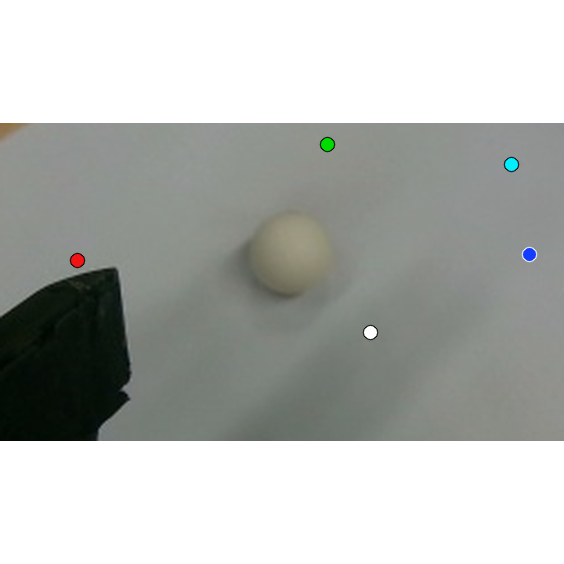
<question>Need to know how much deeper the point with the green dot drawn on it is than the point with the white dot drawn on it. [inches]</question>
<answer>Estimated 1.8 inches.</answer>
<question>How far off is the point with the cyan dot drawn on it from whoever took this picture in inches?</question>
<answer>Depth: 10.8 inches.</answer>
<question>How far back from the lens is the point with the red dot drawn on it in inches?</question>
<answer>Close to 10.6 inches.</answer>
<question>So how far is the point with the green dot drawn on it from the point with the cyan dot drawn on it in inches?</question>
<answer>roughly 4.3 inches</answer>
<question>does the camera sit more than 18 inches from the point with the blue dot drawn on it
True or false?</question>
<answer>false</answer>
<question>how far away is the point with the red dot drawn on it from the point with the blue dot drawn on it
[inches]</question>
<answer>9.6 inches or so.</answer>
